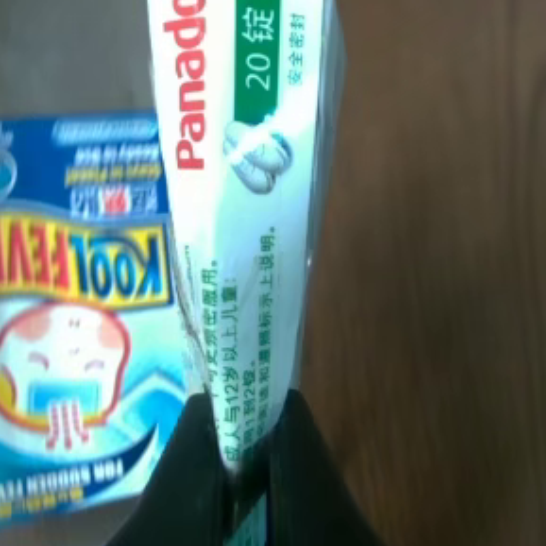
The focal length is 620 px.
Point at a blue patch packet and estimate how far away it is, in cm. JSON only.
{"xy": [57, 333], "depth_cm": 26.7}
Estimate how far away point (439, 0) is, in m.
0.360
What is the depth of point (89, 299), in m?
0.270
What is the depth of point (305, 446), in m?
0.074
